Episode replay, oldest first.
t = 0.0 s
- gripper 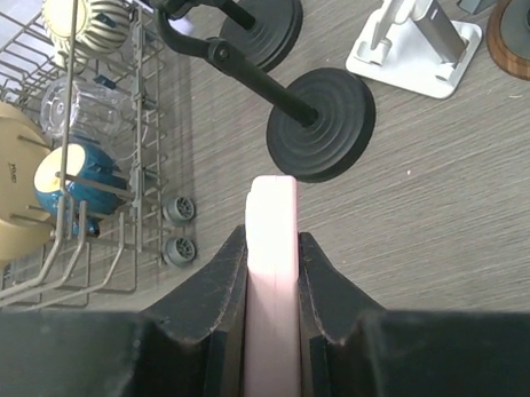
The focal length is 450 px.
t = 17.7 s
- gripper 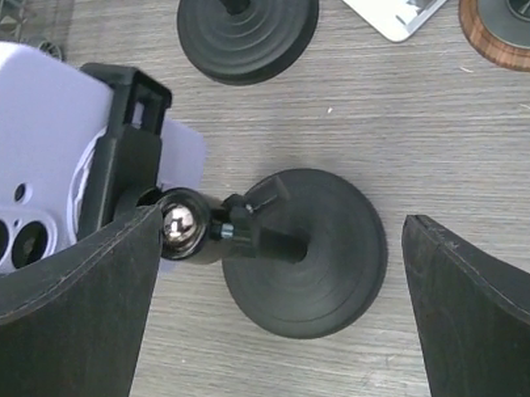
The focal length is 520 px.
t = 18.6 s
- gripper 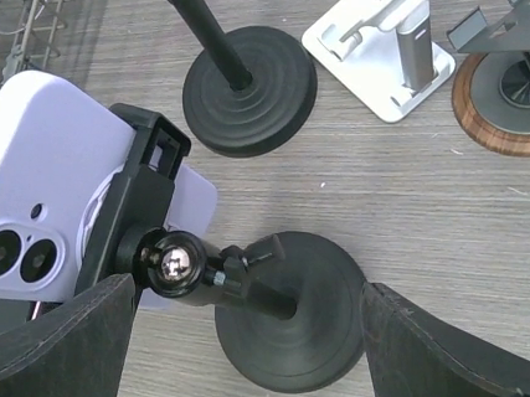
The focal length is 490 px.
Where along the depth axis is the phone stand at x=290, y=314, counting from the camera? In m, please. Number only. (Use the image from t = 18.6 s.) 0.318
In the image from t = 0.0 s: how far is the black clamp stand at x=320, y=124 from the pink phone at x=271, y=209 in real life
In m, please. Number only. 0.299
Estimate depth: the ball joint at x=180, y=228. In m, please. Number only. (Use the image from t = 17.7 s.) 0.189
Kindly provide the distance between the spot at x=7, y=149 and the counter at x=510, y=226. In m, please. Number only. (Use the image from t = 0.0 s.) 0.527
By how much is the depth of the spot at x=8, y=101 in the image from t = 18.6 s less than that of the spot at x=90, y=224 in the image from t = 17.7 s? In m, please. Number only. 0.034
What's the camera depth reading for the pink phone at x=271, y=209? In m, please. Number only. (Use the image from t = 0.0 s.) 0.114
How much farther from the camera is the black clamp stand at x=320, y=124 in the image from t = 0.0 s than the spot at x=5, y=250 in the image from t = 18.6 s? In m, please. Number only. 0.250
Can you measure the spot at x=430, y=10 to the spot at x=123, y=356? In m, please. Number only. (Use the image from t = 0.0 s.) 0.314
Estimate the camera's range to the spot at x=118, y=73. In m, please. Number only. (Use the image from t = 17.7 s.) 0.184
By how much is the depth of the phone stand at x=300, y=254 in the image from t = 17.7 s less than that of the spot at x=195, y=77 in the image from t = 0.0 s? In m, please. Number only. 0.234
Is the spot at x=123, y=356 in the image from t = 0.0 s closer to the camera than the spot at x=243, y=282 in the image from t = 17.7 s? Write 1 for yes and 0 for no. 1
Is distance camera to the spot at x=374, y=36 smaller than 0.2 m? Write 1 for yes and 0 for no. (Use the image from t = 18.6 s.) 0
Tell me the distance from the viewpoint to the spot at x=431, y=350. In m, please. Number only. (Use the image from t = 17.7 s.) 0.120
